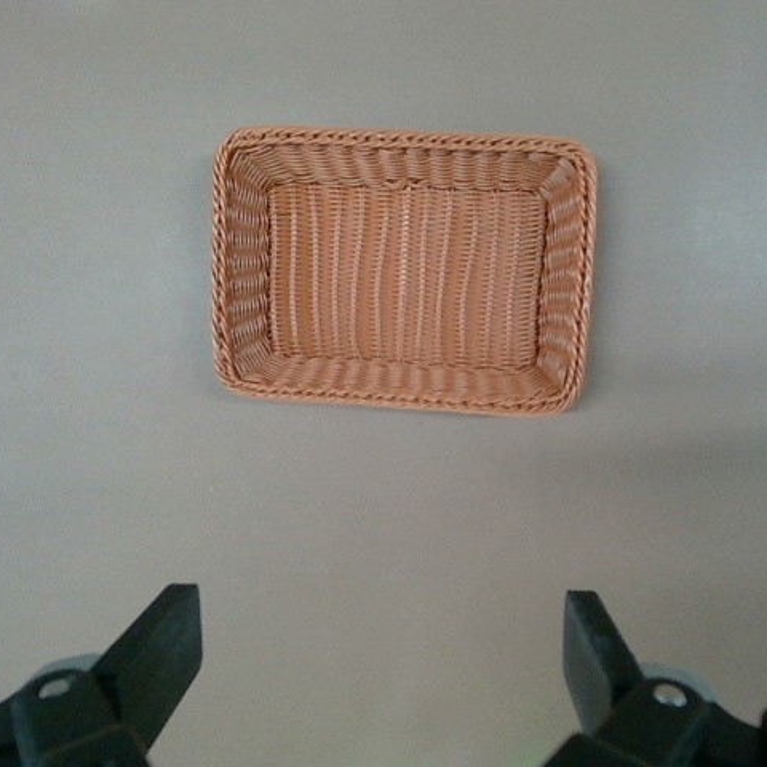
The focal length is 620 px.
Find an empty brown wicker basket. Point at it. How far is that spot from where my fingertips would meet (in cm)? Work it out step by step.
Where the fingertips would meet: at (383, 624), depth ≈ 16.4 cm
Empty brown wicker basket: at (232, 264), depth ≈ 58.2 cm
Forward = object depth − fingertip depth = 58.2 − 16.4 = 41.8 cm
Right of the fingertips ≈ -16.8 cm
Down from the fingertips ≈ -18.1 cm
Straight-line distance = √(forward² + right² + down²) = √(41.8² + (-16.8)² + (-18.1)²) = 48.5 cm
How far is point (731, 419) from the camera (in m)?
0.610
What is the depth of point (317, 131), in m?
0.550
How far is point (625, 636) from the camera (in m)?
0.645
